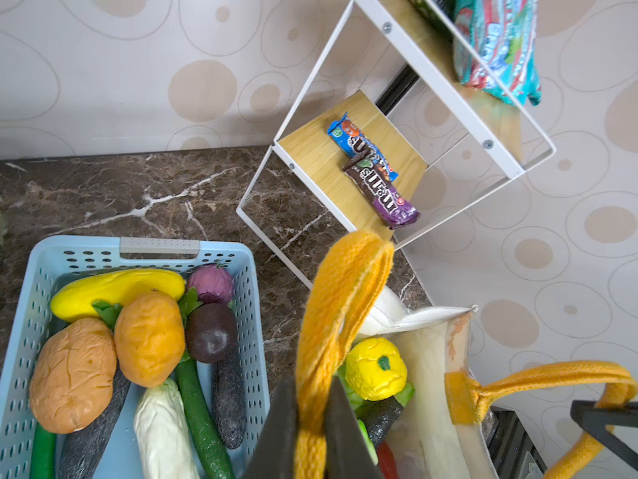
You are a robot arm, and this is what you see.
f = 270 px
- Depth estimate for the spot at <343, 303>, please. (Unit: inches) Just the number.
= 3.4
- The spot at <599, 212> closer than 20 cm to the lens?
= no
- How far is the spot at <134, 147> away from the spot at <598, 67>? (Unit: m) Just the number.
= 0.729
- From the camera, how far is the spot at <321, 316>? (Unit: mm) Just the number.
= 87
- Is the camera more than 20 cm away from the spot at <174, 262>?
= yes
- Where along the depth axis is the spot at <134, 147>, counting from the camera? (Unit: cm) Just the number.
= 41.2
